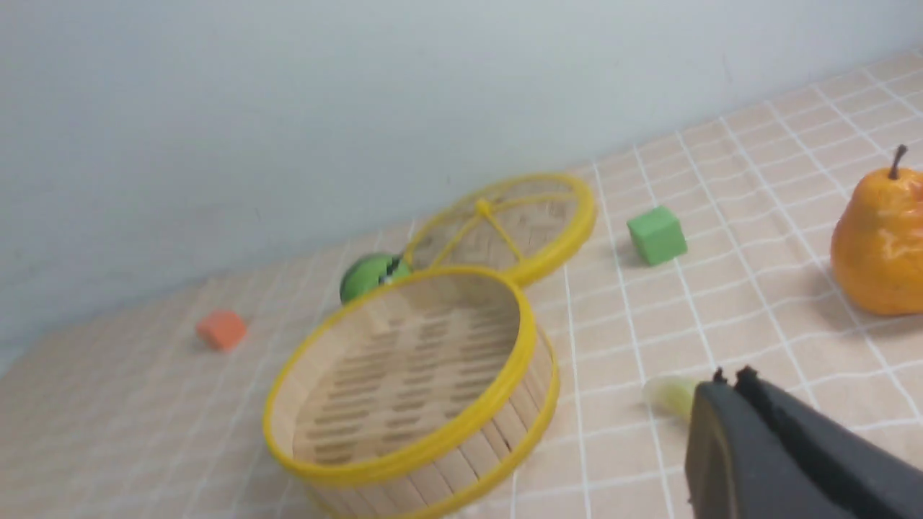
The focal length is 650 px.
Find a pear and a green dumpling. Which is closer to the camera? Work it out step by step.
Pear: pixel (875, 244), depth ≈ 39.0 cm
Green dumpling: pixel (665, 394), depth ≈ 43.0 cm
Comparison: 39.0 < 43.0
Answer: pear
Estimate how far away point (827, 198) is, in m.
0.534
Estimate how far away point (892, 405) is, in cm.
37.5
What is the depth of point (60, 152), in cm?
86.8
